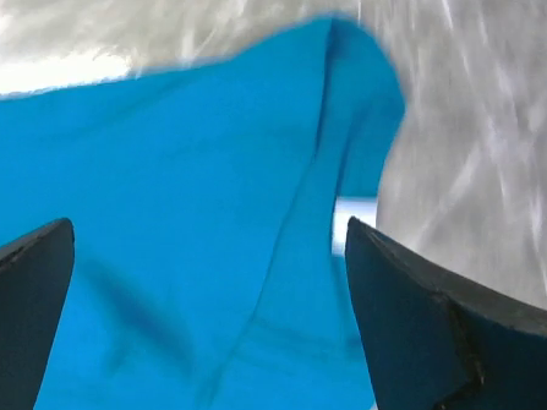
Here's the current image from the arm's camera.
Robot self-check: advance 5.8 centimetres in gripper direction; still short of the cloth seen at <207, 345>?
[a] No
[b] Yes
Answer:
a
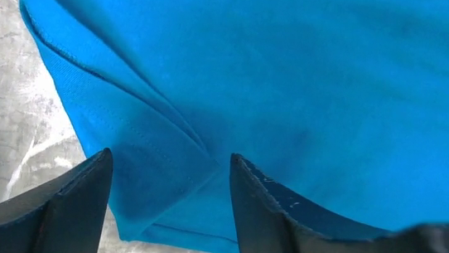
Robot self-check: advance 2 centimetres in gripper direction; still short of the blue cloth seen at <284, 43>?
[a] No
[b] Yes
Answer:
b
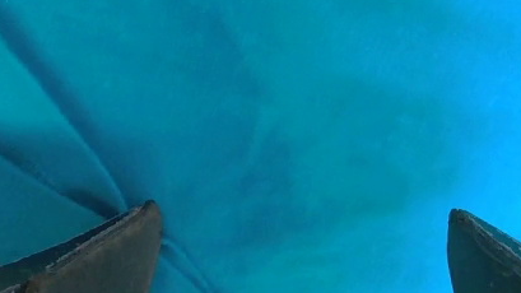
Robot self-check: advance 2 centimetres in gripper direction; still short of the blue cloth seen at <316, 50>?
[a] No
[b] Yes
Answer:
b
